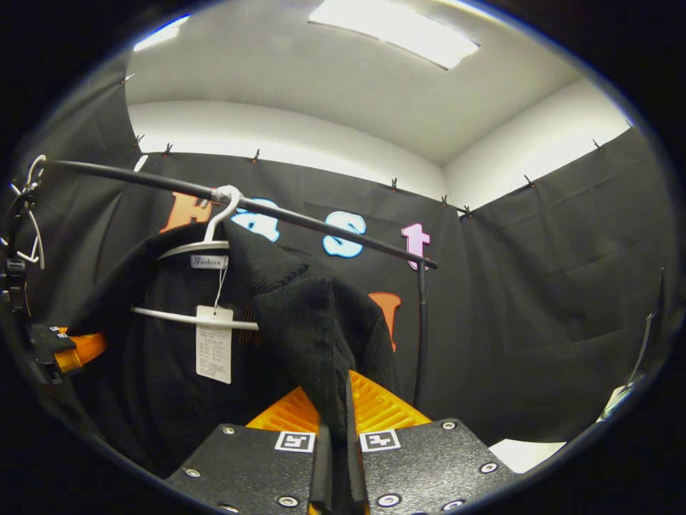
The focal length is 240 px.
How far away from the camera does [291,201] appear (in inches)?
38.72

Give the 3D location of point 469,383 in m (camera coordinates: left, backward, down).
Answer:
(-0.674, -0.898, 0.736)

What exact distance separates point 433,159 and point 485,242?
4.467 ft

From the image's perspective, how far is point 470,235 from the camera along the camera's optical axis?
1.168 m

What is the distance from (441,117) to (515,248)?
4.791 feet

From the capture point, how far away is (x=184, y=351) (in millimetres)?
204

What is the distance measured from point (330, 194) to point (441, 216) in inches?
24.58

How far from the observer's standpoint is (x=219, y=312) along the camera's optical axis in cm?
22.7

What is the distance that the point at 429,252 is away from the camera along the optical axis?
3.551 feet

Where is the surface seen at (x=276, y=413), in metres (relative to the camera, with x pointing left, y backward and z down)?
(0.031, -0.082, 0.085)

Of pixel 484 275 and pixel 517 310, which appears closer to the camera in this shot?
pixel 517 310

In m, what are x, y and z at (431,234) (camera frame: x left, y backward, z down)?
(-0.460, -1.120, -0.137)

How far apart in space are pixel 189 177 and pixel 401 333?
4.301 feet

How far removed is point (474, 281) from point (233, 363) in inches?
47.72

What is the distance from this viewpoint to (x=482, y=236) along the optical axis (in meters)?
1.100

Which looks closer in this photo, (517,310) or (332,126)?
(517,310)

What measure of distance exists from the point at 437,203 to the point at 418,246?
1.212 ft

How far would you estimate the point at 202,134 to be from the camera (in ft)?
4.434

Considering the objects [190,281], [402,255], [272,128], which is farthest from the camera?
[272,128]

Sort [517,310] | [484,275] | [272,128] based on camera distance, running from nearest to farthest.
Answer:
[517,310]
[484,275]
[272,128]

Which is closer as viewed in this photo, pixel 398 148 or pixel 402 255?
pixel 402 255

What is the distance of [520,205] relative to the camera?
91.6 cm

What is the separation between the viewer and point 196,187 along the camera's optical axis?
0.846 feet
